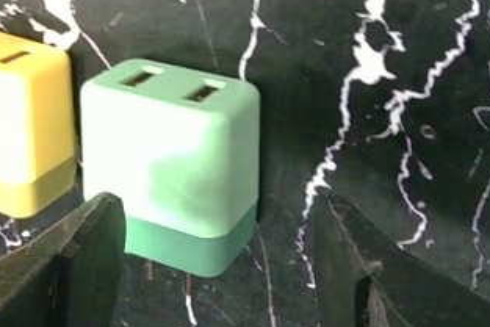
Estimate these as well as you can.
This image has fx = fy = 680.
If the centre marker had to be moved to sit on the green socket cube seen at (168, 113), should the marker go left or right?

left

Left or right: which direction should I push the green socket cube seen at (168, 113) to widen its gap from the photo's centre line?

left

